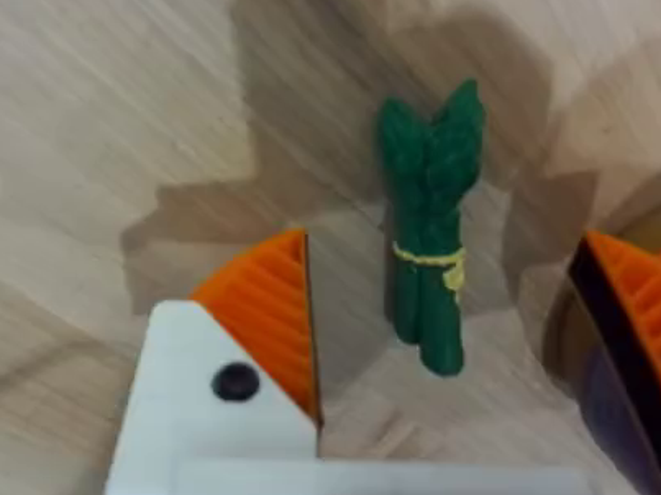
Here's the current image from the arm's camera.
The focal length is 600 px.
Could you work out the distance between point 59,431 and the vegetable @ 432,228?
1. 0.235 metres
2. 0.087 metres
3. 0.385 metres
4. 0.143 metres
4
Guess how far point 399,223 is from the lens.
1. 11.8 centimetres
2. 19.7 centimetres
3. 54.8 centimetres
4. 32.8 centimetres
2
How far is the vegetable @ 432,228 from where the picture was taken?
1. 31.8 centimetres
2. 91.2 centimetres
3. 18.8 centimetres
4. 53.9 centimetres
3
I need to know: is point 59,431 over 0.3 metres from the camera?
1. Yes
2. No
2
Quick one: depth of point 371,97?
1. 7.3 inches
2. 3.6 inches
1
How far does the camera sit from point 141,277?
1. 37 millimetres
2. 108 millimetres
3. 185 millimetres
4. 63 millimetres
3
